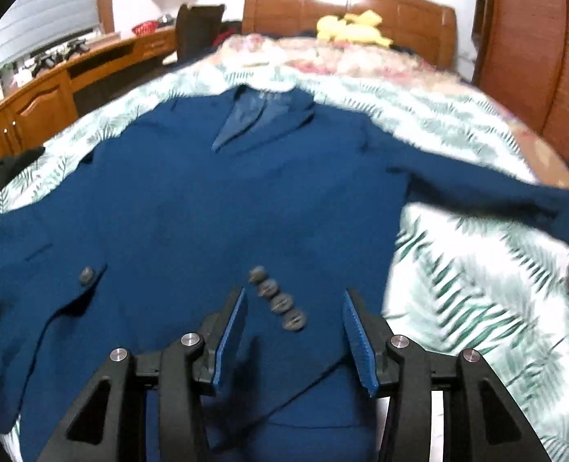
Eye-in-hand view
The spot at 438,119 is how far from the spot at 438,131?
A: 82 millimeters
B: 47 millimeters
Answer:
A: 82 millimeters
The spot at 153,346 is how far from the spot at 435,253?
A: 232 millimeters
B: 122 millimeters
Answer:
A: 232 millimeters
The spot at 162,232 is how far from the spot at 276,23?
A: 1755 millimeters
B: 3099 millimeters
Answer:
A: 1755 millimeters
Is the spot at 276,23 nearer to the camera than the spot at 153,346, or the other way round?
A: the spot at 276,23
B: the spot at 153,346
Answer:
B: the spot at 153,346
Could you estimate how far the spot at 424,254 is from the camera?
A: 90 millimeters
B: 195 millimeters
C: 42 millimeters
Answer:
B: 195 millimeters
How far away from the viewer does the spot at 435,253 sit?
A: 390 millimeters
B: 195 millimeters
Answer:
B: 195 millimeters
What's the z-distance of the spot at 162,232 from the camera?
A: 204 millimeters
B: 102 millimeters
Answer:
A: 204 millimeters
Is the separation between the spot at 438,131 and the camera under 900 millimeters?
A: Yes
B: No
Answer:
A: Yes
